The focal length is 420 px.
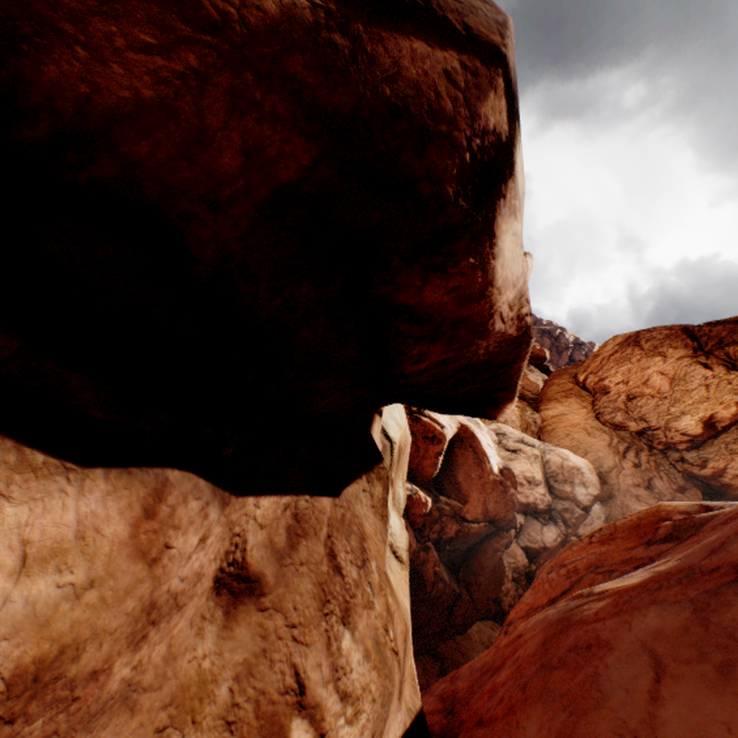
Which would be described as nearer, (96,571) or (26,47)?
(26,47)

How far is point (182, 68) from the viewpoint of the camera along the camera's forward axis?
5.33ft

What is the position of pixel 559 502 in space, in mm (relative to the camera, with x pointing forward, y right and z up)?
(31290, 14808, -10360)

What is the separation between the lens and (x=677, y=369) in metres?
32.6

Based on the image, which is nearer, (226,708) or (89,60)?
(89,60)

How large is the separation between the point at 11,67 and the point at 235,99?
0.70 metres

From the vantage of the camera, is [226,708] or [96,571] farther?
[226,708]

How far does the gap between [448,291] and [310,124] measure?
1.14m

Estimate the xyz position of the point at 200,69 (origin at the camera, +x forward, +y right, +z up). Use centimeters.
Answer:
(165, -63, 112)

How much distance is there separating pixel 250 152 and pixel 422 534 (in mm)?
20141

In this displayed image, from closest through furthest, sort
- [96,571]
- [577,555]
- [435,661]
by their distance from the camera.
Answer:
[96,571] → [577,555] → [435,661]

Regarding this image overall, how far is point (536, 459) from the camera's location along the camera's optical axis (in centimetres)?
3188

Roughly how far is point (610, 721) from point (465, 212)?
3.41m

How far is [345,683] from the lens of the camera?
3.29 metres

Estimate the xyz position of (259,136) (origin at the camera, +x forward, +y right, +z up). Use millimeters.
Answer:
(1815, -453, 967)

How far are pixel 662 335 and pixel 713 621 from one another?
40.7 m

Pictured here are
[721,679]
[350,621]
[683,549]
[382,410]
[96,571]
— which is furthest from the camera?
[683,549]

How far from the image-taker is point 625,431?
37019mm

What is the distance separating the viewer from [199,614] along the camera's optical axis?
2750mm

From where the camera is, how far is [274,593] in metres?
3.23

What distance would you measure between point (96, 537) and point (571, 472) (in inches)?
1365

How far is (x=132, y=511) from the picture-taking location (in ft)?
6.88

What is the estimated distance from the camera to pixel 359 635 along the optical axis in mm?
3632
